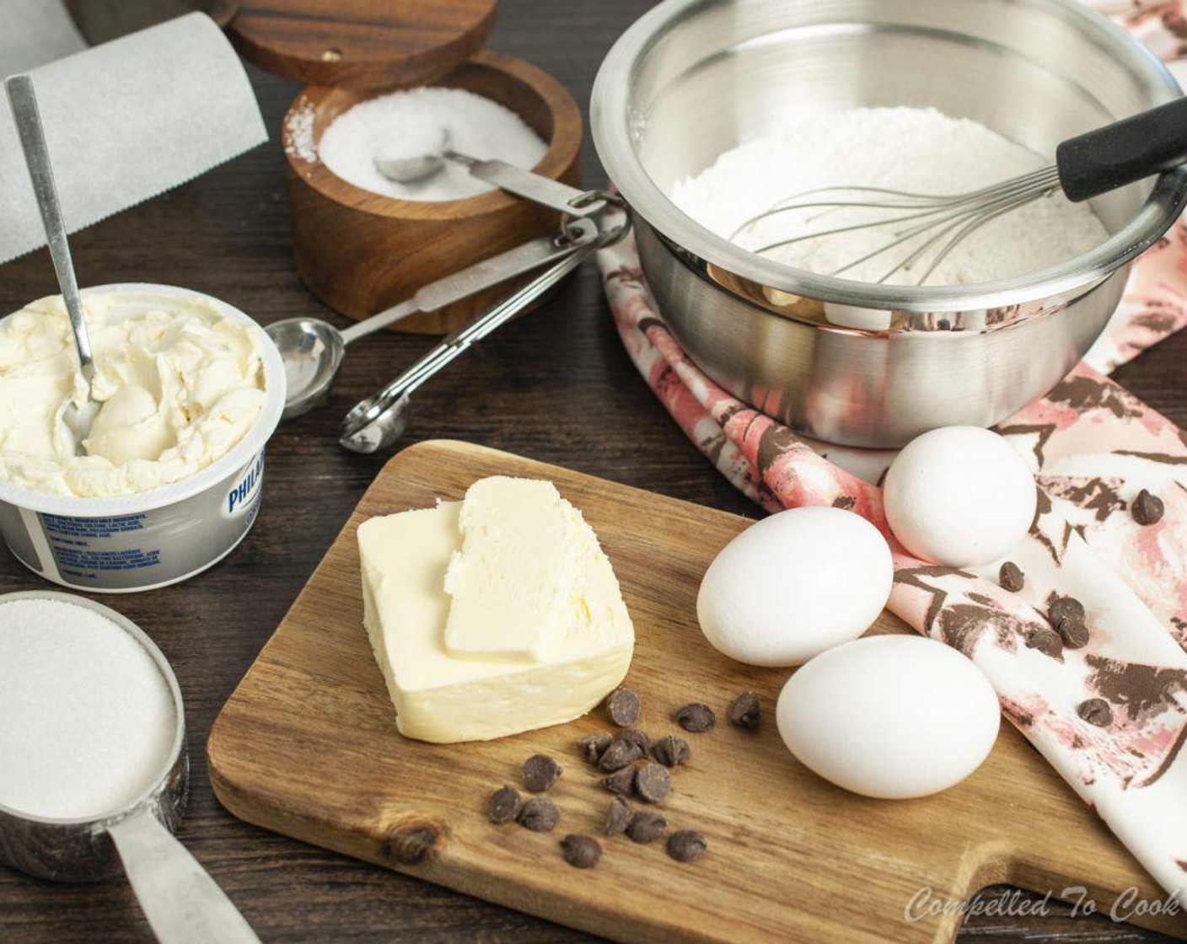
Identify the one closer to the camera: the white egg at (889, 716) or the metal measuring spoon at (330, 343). the white egg
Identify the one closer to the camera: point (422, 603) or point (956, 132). point (422, 603)
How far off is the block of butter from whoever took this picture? about 53.3 centimetres
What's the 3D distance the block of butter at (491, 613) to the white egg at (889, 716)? about 10.4 centimetres
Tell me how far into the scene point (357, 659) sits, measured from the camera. about 56.2 centimetres
